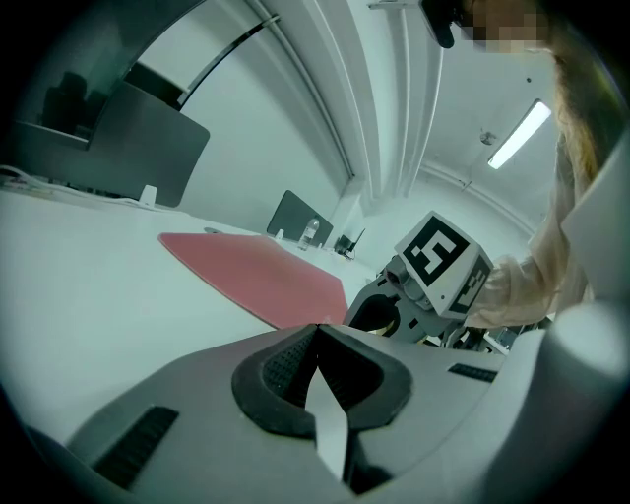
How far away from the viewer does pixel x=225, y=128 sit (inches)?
20.0 in from the camera.
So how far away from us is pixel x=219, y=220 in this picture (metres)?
It's roughly 0.720 m from the lens.
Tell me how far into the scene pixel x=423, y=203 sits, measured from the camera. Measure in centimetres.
It's 235.2 cm away.
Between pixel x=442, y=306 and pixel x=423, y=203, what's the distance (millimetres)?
Estimated: 3094 mm.
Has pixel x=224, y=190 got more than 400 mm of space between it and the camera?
yes
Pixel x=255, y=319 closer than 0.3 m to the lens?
yes
